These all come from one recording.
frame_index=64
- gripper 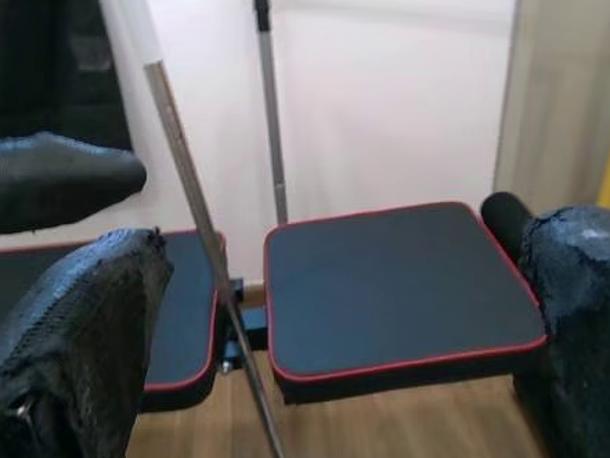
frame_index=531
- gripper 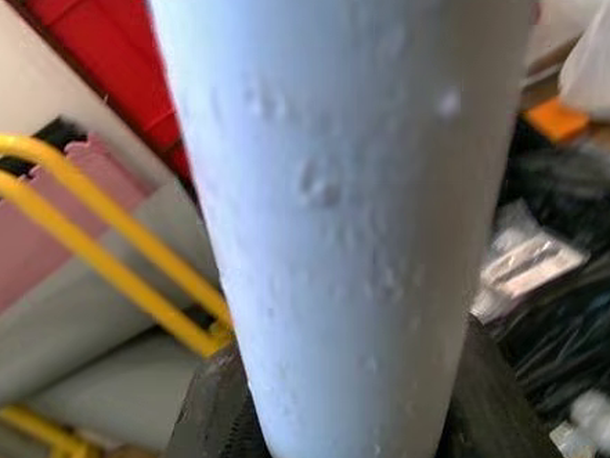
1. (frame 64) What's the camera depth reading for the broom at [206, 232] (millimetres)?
608 mm
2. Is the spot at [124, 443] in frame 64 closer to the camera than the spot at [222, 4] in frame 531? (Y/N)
N
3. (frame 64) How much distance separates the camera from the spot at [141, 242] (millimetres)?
94 mm
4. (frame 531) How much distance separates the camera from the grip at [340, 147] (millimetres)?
43 mm
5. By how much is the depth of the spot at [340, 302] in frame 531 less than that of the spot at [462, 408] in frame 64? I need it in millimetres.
1005 mm
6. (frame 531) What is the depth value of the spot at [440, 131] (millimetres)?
43 mm
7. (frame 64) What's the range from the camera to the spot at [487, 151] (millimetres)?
1163 mm
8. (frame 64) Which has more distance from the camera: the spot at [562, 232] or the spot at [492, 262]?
The spot at [492, 262]
